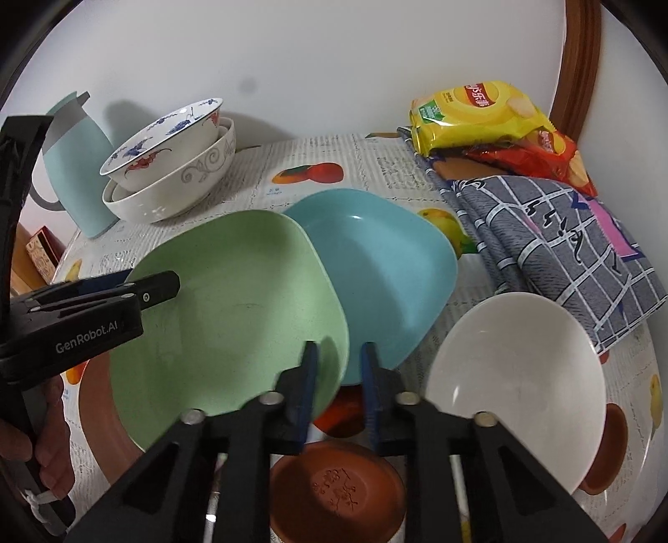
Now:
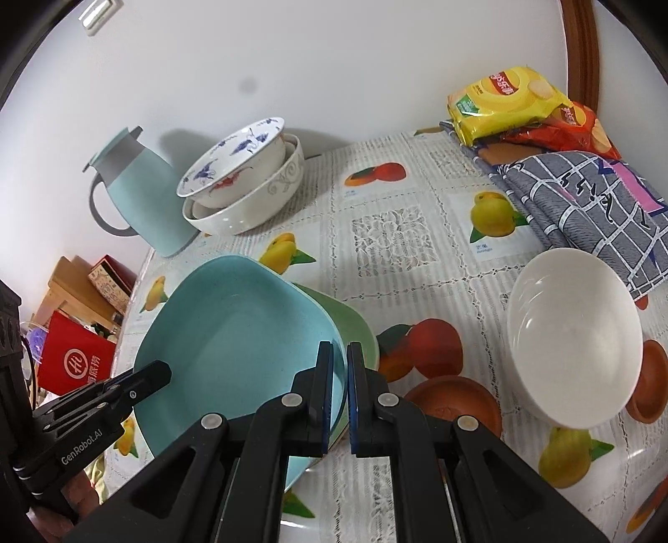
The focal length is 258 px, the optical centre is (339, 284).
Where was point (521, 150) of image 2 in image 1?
[484, 169]
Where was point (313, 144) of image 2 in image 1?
[255, 134]
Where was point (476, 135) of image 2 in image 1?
[435, 145]
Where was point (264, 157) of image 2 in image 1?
[186, 139]
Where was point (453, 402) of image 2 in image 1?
[347, 468]
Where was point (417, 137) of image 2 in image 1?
[368, 140]
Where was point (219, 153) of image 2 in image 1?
[155, 131]
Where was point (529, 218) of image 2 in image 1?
[481, 246]
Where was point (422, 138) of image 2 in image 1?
[373, 142]
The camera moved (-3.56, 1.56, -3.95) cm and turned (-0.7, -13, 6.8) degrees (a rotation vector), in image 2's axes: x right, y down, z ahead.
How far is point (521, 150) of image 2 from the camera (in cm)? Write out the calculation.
Match in image 1: (484, 169)
Lens distortion: too large to triangulate
Depth ≈ 26.0 cm
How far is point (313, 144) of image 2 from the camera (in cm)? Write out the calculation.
Match in image 1: (255, 134)
Lens distortion: too large to triangulate
Depth ≈ 40.1 cm
